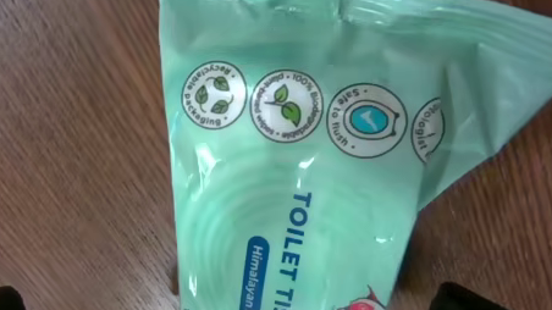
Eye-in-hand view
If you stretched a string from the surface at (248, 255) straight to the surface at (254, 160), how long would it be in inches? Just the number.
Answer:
0.8
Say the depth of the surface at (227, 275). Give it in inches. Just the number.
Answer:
3.4
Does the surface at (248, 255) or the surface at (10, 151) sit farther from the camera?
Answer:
surface at (10, 151)
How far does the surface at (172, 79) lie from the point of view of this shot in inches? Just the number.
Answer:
3.4
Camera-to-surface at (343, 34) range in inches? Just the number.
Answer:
3.2
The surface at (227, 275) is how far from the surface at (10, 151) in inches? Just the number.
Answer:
3.4
